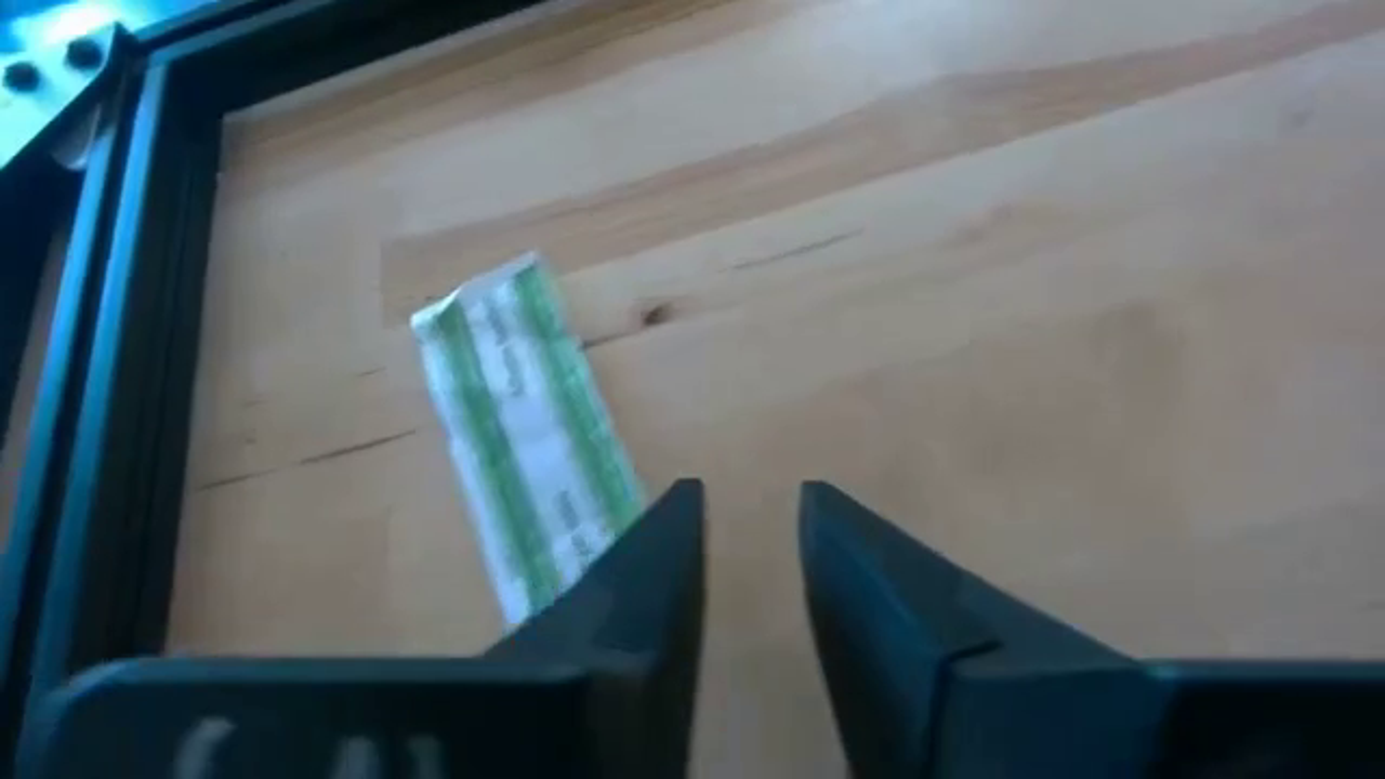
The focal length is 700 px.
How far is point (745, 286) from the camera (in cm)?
15.0
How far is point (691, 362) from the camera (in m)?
0.146
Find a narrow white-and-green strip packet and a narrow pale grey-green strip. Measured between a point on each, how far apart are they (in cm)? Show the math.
Narrow white-and-green strip packet: pixel (550, 485), depth ≈ 14.2 cm
Narrow pale grey-green strip: pixel (522, 531), depth ≈ 13.9 cm
Offset in the image plane ≈ 1.0 cm
Depth offset = 14.2 − 13.9 = 0.3 cm
Distance = √(offset in the image plane² + depth offset²) = √(1.0² + 0.3²) = 1.0 cm
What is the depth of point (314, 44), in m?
0.205
